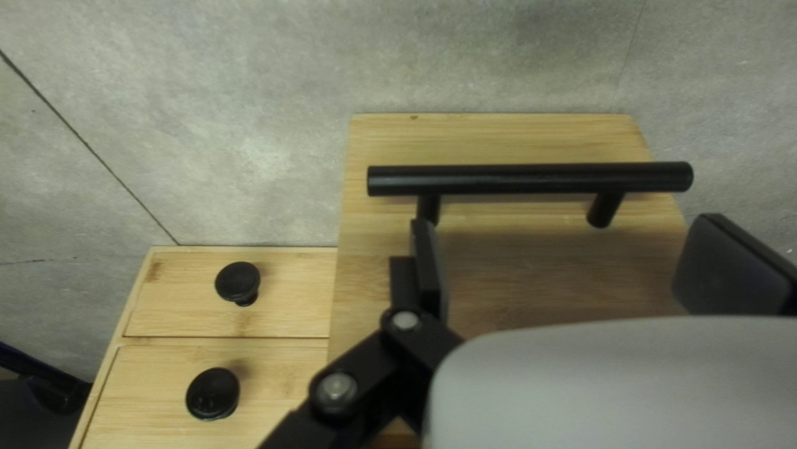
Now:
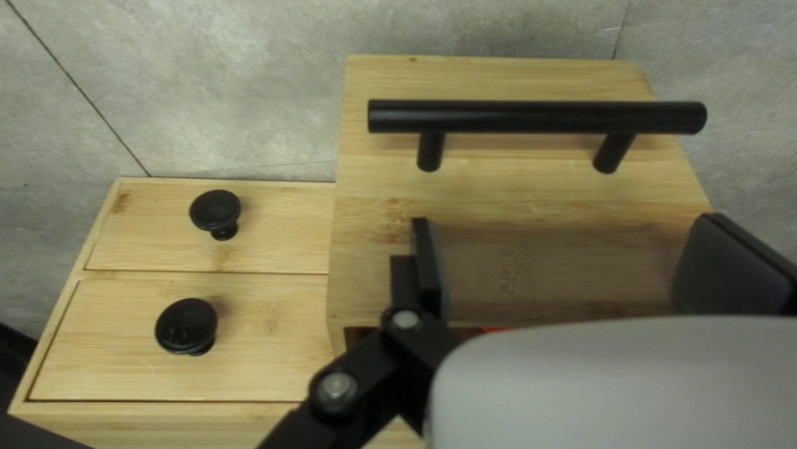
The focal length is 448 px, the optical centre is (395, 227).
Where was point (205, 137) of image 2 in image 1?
[238, 225]
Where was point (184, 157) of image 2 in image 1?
[219, 239]
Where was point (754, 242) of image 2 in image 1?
on the gripper
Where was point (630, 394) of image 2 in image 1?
on the gripper
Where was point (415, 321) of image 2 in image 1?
on the gripper
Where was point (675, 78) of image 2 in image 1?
hidden
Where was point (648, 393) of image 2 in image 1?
on the gripper
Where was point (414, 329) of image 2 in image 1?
on the gripper
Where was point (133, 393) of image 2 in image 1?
out of view
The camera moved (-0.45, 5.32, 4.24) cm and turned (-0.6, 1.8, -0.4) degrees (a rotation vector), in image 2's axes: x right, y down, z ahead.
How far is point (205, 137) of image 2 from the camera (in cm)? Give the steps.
In image 1: (238, 225)
Lens distortion: small
Corrected for the turn = (238, 225) rotated by (0.6, -1.8, 0.4) degrees = (222, 219)
Parallax in y = 219 - 137 = 82 px
Pixels from centre = 219 - 227 = -8 px
Depth = (focal length · move down - pixels from centre · move ahead) / parallax = (448 · 5.32 - (-8) · 4.24) / 82 = (2383.36 - (-33.92)) / 82 = 2417.28 / 82 = 29.5 cm
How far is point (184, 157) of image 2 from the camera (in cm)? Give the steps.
In image 1: (219, 239)
Lens distortion: small
Corrected for the turn = (219, 239) rotated by (0.6, -1.8, 0.4) degrees = (203, 233)
Parallax in y = 233 - 157 = 76 px
Pixels from centre = 233 - 227 = 6 px
Depth = (focal length · move down - pixels from centre · move ahead) / parallax = (448 · 5.32 - 6 · 4.24) / 76 = (2383.36 - 25.44) / 76 = 2357.92 / 76 = 31.0 cm
